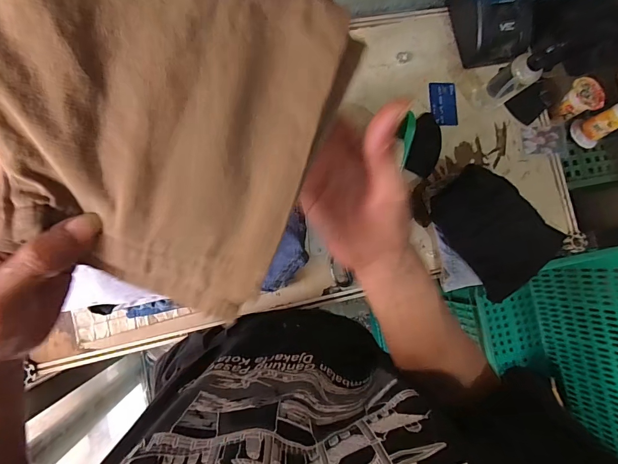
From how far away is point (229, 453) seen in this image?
0.792 ft

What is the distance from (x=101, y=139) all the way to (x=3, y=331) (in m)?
0.12

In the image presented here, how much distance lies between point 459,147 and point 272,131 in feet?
1.94

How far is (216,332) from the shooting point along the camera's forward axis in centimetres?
48.1

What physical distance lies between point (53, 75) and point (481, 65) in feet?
2.43

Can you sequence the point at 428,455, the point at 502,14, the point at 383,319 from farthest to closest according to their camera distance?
the point at 502,14 > the point at 383,319 > the point at 428,455

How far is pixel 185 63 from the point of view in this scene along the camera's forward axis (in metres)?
0.18

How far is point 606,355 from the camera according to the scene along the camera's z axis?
87.4 cm

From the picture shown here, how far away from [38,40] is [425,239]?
609 mm

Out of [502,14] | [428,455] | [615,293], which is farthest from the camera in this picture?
[615,293]

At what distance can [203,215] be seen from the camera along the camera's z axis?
199mm

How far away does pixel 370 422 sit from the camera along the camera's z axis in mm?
264

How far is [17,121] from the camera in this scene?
174 millimetres

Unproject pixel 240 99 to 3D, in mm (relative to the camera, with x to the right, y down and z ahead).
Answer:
(-36, -70, 192)

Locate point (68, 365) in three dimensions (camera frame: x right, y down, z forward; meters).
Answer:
(-0.378, 0.209, 0.573)

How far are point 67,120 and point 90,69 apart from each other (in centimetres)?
2.7

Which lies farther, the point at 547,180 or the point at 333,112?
the point at 547,180

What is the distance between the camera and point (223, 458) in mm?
237

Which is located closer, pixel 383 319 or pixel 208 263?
pixel 208 263

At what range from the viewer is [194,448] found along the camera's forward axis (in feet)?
0.83

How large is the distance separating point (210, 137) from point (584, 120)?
922 mm

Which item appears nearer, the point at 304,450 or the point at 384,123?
the point at 384,123

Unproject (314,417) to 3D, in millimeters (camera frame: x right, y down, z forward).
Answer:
(5, 154, 304)
